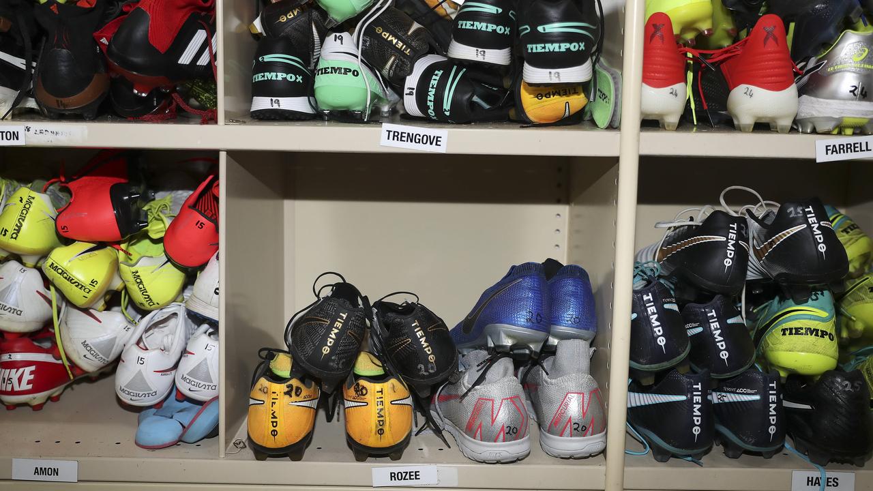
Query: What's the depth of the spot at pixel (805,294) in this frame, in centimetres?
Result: 85.8
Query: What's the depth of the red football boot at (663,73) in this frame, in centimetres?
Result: 80.7
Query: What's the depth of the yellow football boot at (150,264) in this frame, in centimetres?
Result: 92.4
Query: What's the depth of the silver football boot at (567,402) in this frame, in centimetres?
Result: 82.7
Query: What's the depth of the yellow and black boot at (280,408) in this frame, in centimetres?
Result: 82.9
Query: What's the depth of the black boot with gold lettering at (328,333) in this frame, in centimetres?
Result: 82.5
